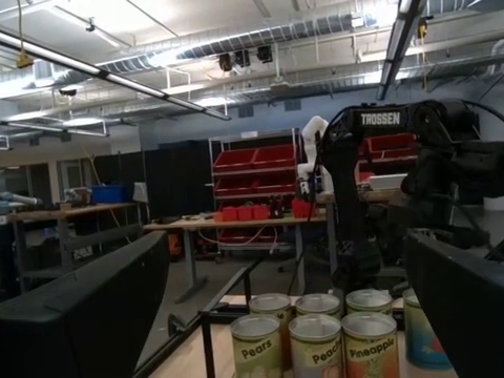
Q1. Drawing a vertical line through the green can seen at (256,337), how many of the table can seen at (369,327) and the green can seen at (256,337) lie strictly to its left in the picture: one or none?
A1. none

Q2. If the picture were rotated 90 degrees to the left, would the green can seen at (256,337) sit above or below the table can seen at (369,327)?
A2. below

